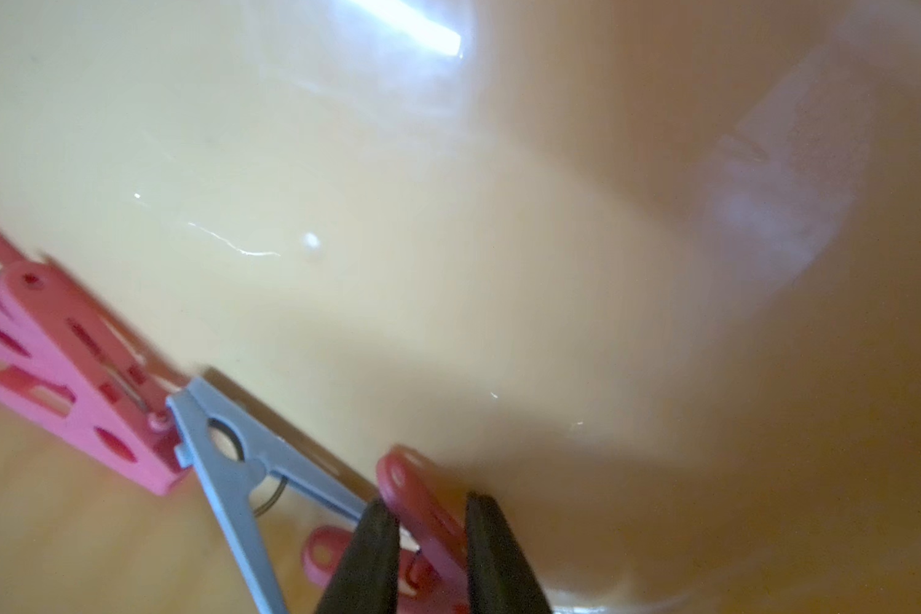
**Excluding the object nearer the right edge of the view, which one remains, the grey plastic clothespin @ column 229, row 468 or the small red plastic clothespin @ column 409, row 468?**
the grey plastic clothespin

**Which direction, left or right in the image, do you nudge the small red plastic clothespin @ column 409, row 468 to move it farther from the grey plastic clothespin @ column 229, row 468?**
right

